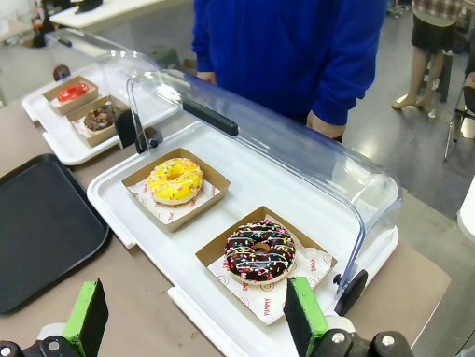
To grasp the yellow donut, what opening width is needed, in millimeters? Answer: 88 mm
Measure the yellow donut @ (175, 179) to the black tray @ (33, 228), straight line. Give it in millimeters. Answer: 282 mm
